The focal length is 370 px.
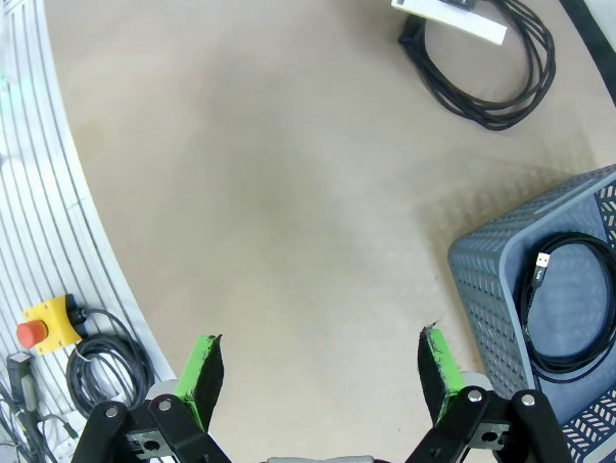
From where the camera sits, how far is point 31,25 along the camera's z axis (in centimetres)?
47.9

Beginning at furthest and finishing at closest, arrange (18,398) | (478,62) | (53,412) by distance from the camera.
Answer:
(53,412) → (18,398) → (478,62)

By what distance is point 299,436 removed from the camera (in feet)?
1.122

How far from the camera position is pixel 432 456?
6.9 centimetres

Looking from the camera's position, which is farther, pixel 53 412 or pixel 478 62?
pixel 53 412

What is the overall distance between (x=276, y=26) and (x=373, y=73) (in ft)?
0.355

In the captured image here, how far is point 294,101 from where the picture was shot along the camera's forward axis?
332mm

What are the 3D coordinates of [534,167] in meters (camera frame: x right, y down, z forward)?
(0.235, -0.068, 0.330)

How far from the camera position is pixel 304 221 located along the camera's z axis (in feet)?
1.100

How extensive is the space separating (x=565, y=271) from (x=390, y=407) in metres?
0.236

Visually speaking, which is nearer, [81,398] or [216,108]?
[216,108]

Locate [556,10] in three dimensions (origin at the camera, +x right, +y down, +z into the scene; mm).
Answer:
(304, -275, 323)

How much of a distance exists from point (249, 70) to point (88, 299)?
0.408 metres

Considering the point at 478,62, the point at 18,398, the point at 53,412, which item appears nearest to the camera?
the point at 478,62

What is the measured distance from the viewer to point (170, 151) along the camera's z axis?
1.101 feet

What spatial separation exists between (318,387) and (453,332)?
5.64 inches

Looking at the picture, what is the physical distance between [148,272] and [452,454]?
13.01 inches

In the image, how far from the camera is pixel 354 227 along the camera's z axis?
1.098 feet

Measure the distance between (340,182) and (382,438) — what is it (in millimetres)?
266

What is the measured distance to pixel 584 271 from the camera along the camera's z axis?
32.9 cm

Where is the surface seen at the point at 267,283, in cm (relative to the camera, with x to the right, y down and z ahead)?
(-3.8, 4.8, 33.7)

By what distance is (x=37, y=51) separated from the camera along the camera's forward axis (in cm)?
48.0
